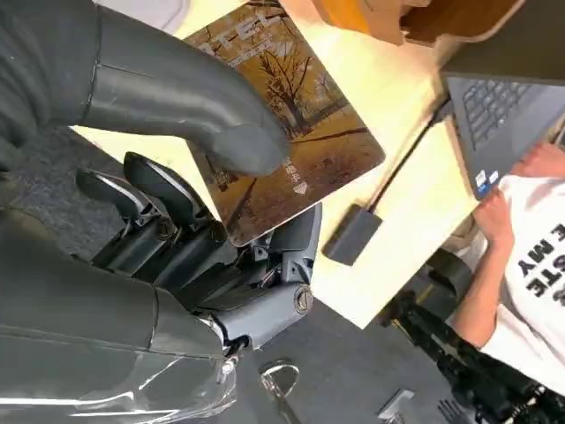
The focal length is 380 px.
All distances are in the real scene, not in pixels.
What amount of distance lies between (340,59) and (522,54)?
0.509 ft

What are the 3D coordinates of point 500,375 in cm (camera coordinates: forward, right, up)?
(183.6, 105.7, -79.4)

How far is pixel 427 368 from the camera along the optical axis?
3.240m

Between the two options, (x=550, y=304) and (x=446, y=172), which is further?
(x=550, y=304)

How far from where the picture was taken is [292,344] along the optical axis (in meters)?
1.909

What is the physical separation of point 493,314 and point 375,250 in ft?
1.768

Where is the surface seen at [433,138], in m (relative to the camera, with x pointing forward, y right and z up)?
(0.479, 0.188, 0.092)

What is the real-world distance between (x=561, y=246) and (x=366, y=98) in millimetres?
812

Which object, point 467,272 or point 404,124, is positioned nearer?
point 404,124

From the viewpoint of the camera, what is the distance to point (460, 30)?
0.735 ft

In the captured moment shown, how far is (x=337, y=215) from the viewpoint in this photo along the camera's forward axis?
0.447 m

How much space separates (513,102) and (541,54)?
0.204m

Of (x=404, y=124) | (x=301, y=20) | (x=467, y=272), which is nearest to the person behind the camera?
(x=301, y=20)

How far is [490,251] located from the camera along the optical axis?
32.23 inches

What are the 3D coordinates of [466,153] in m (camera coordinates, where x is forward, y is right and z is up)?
(0.499, 0.240, 0.077)

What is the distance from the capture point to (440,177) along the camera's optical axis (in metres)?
0.540

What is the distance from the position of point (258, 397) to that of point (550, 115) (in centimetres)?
126.1

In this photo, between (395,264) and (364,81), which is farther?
(395,264)

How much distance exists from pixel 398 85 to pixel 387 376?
2.871 meters

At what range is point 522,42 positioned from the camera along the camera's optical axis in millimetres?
335

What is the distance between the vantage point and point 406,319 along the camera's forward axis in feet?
7.049

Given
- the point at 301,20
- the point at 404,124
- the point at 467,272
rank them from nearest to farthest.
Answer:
the point at 301,20 < the point at 404,124 < the point at 467,272

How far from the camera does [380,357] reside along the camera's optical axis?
101.26 inches
